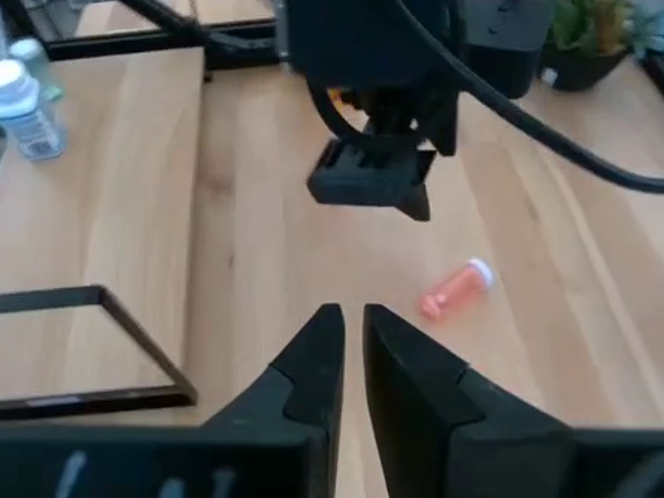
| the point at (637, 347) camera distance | 396 mm |
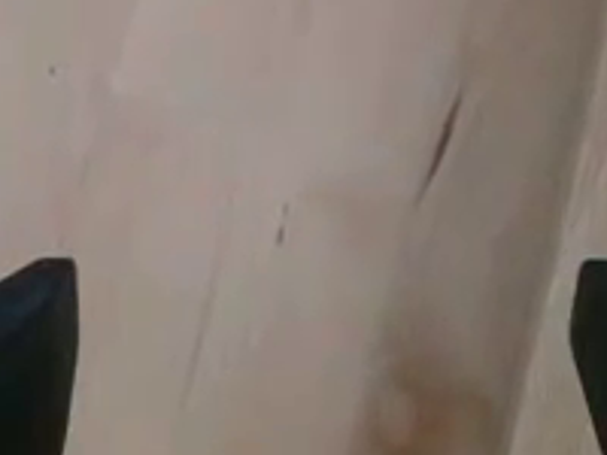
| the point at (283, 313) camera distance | 282 mm |
